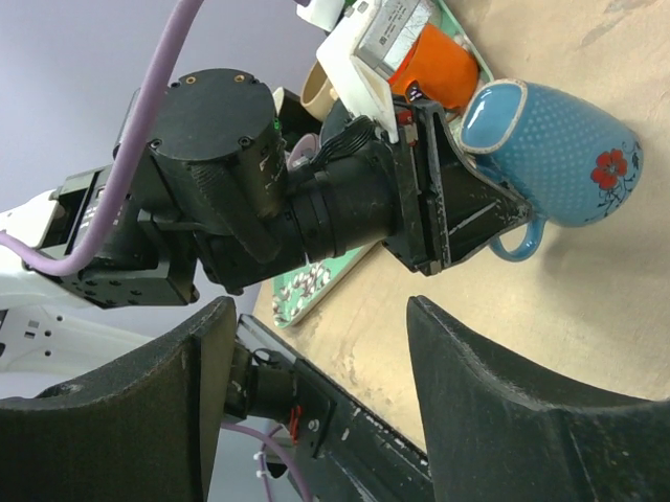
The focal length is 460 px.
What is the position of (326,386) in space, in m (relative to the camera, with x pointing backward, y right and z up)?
(-0.537, -0.011, -0.161)

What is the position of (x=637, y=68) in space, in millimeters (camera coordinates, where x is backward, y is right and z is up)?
(-329, 217, 131)

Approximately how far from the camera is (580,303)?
31.2 cm

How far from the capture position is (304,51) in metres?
0.849

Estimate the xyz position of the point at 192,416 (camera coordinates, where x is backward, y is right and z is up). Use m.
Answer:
(-0.098, -0.031, -0.036)

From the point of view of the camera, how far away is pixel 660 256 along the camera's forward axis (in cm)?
27.8

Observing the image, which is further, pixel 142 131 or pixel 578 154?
pixel 578 154

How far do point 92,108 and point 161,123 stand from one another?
2.058ft

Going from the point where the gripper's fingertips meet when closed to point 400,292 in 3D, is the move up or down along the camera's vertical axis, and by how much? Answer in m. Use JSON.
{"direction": "down", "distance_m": 0.026}

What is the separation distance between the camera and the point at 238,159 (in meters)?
0.183

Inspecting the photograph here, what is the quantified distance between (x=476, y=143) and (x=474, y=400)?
236 millimetres

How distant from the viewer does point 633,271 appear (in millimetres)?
289

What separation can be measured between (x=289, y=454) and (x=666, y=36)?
21.50 inches

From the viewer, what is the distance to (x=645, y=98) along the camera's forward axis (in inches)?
12.46

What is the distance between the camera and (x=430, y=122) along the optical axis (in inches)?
9.47

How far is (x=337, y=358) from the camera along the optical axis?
546mm

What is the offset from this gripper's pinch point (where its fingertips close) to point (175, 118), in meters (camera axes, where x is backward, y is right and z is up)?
(-0.039, -0.062, 0.073)

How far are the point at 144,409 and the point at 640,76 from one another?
384 millimetres

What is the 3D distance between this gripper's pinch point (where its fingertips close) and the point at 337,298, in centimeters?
43.9

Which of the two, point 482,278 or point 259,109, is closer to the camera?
point 259,109

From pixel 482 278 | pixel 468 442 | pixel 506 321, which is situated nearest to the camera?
pixel 468 442

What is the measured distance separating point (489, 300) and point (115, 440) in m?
0.354

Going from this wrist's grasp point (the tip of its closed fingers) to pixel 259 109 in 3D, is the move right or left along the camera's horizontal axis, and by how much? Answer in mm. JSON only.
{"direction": "left", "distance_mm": 27}

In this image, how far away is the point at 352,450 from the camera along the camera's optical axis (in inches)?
18.28

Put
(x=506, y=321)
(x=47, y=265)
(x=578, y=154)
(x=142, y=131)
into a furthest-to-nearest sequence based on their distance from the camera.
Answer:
(x=506, y=321) → (x=578, y=154) → (x=47, y=265) → (x=142, y=131)

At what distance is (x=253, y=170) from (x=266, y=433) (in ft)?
1.638

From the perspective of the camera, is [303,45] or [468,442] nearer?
[468,442]
